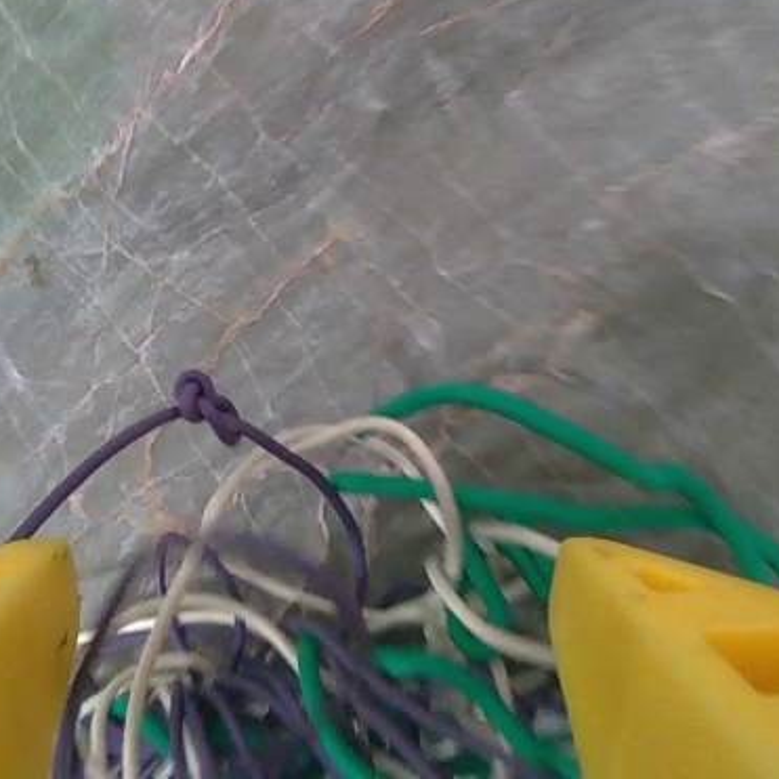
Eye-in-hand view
If the robot's other arm moved the knot @ (202, 402) into line with this gripper, toward which side of the image would it move it?
(1) right (2) left
(1) right
Assess: does a 70 mm forward motion of the gripper leave the fingertips short of the knot @ (202, 402)?
(1) No (2) Yes
(1) No
